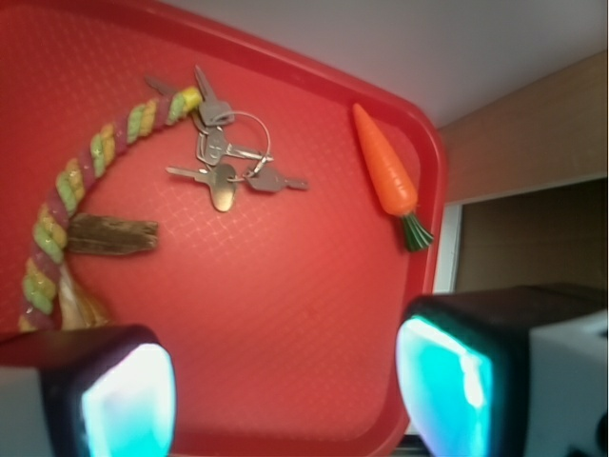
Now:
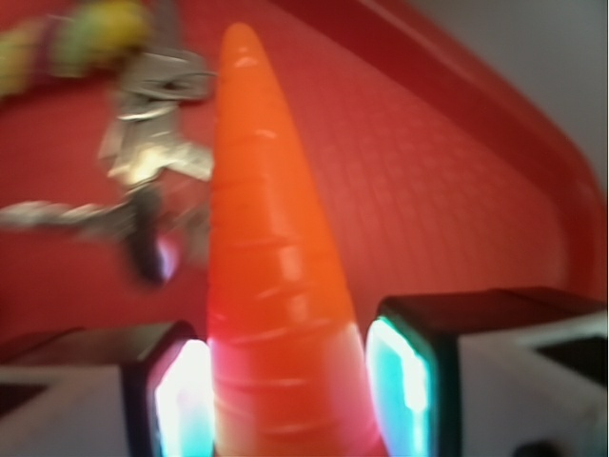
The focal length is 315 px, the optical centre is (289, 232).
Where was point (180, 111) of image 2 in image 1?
[215, 129]
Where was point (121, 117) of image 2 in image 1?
[192, 137]
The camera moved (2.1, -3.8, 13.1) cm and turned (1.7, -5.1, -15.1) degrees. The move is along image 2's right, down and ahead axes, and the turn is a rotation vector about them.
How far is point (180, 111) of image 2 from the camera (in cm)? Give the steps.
In image 1: (215, 129)
Lens distortion: small
Corrected for the turn = (215, 129) rotated by (-1.7, 5.1, 15.1) degrees = (272, 129)
Shift in x = 272 - 180 = 92 px
Pixels from centre = 272 - 289 = -17 px
Depth = (focal length * move right - pixels from centre * move ahead) / shift = (315 * 2.1 - (-17) * 13.1) / 92 = (661.5 - (-222.7)) / 92 = 884.2 / 92 = 9.6 cm
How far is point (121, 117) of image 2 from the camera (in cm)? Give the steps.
In image 1: (192, 137)
Lens distortion: small
Corrected for the turn = (192, 137) rotated by (-1.7, 5.1, 15.1) degrees = (248, 131)
Shift in x = 248 - 121 = 127 px
Pixels from centre = 248 - 289 = -41 px
Depth = (focal length * move right - pixels from centre * move ahead) / shift = (315 * 2.1 - (-41) * 13.1) / 127 = (661.5 - (-537.1)) / 127 = 1198.6 / 127 = 9.4 cm
